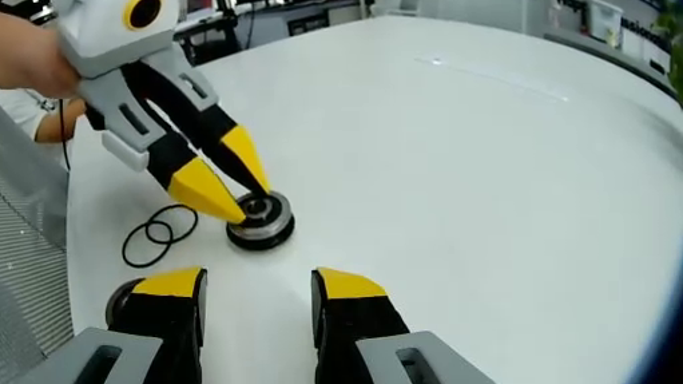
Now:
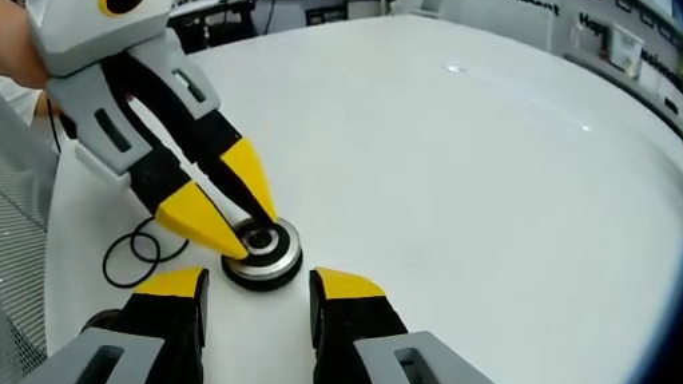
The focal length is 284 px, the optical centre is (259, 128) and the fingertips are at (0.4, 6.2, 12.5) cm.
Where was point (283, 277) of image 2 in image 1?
[277, 237]
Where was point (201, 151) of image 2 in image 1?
[205, 137]
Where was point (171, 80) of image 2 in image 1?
[179, 82]
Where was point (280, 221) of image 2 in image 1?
[272, 193]
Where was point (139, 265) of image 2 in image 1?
[154, 247]
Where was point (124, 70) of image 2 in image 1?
[139, 75]
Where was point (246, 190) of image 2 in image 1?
[244, 167]
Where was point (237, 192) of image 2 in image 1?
[236, 169]
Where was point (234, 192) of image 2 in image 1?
[234, 169]
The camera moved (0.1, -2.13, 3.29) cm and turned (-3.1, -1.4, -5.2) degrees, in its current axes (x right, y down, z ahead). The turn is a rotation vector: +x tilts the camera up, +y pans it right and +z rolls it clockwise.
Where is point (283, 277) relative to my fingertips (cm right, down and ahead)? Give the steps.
In image 1: (277, 237)
Lens distortion: too large to triangulate
Depth by eye ≈ 12.7 cm
Right of the camera ≈ 1.2 cm
Down from the camera ≈ 7.4 cm
From the fingertips = (right, down, depth) − fingertips = (1.2, 7.4, 12.7) − (0.4, 6.2, 12.5) = (0.8, 1.2, 0.2) cm
Is that point where the fingertips would close? maybe
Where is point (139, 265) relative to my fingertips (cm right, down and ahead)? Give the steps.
In image 1: (154, 247)
Lens distortion: too large to triangulate
Depth by eye ≈ 15.1 cm
Right of the camera ≈ -7.5 cm
Down from the camera ≈ 8.5 cm
From the fingertips = (right, down, depth) − fingertips = (-7.5, 8.5, 15.1) − (0.4, 6.2, 12.5) = (-7.9, 2.3, 2.6) cm
Is that point where the fingertips would close? no
